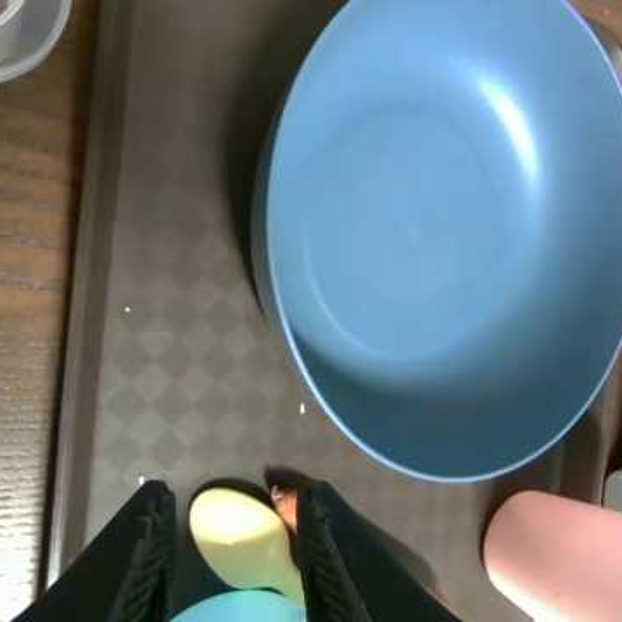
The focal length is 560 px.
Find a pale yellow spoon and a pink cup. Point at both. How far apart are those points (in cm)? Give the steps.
Pale yellow spoon: pixel (237, 527), depth ≈ 22.7 cm
Pink cup: pixel (591, 564), depth ≈ 24.3 cm
Difference in the image plane ≈ 15.7 cm
Depth difference = 24.3 − 22.7 = 1.6 cm
Distance = √(difference in the image plane² + depth difference²) = √(15.7² + 1.6²) = 15.8 cm
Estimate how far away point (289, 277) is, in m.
0.230
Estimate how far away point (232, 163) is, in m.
0.224
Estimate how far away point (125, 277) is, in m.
0.208
